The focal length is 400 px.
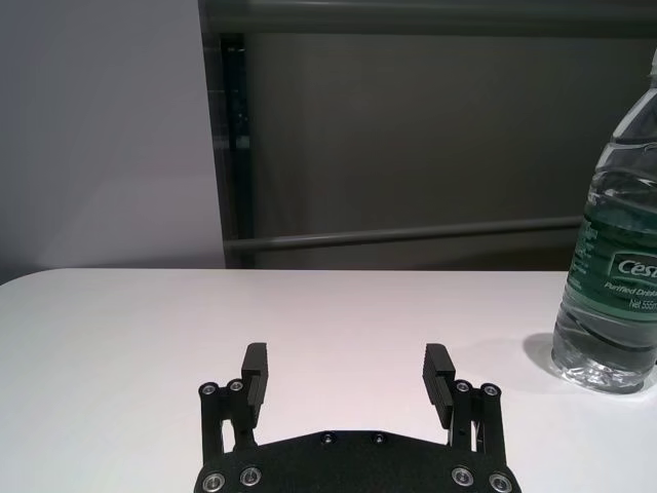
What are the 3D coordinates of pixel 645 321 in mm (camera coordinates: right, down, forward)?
(199, 47, 247)

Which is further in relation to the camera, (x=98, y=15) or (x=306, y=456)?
(x=98, y=15)

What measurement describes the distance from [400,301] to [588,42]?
80.9cm

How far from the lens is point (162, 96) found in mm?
451

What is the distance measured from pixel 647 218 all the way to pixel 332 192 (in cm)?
69.0

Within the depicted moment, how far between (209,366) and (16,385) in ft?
0.473

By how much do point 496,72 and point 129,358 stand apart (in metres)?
0.867

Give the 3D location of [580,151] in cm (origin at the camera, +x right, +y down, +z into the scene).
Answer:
(59.7, -22.1, 93.2)

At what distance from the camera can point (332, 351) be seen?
342 mm

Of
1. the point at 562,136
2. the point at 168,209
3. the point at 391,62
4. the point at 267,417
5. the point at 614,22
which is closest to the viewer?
the point at 267,417

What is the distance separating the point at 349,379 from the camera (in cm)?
30.9

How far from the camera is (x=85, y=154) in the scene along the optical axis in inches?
18.24

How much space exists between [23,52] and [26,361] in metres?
0.317

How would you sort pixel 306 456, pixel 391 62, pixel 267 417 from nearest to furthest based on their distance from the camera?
pixel 306 456 → pixel 267 417 → pixel 391 62

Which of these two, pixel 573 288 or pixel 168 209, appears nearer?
pixel 573 288

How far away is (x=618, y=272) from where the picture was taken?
257 millimetres

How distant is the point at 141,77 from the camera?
441 mm

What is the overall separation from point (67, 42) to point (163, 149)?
0.139 metres

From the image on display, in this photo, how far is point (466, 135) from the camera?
886 mm

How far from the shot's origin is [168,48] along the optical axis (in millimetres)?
435

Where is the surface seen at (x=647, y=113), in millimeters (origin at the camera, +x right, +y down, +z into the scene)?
(193, -79, 239)

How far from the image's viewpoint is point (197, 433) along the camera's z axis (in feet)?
0.854
